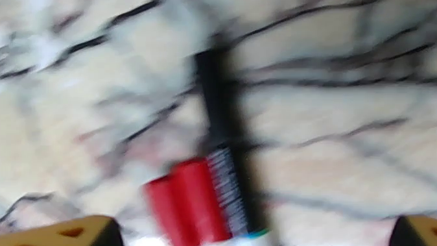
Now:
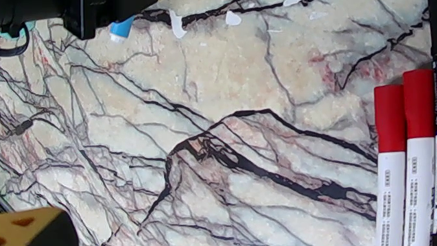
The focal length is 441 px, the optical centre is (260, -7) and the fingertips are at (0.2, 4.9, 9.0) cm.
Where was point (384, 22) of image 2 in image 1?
[150, 88]
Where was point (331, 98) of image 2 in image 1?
[109, 184]
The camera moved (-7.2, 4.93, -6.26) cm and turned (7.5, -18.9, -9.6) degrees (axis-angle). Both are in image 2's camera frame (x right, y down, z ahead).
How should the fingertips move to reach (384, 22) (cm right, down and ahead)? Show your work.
In image 1: (150, 88)
Lens distortion: small
With the camera's turn undone = (150, 88) rotated by (-7.5, 18.9, 9.6) degrees = (277, 139)
Shift in y = 139 − 22 = 117 px
Pixels from centre = 139 − (-7) = 146 px
Depth = (focal length × move down − pixels from centre × move ahead) ÷ shift = (441 × 4.93 − 146 × (-6.26)) ÷ 117 = (2174.13 − (-913.96)) ÷ 117 = 3088.09 ÷ 117 = 26.4 cm
Right of the camera ≈ 7.6 cm
Down from the camera ≈ 1.8 cm
Offset = (right, down, depth) − fingertips = (7.6, 1.8, 26.4) − (0.2, 4.9, 9.0) = (7.4, -3.1, 17.4) cm
Would the fingertips close on that exact spot? no
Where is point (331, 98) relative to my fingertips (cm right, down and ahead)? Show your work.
In image 1: (109, 184)
Lens distortion: too large to triangulate
Depth ≈ 26.2 cm
Right of the camera ≈ 4.4 cm
Down from the camera ≈ 6.5 cm
Offset = (right, down, depth) − fingertips = (4.4, 6.5, 26.2) − (0.2, 4.9, 9.0) = (4.2, 1.6, 17.2) cm
Would the fingertips close on that exact spot? no
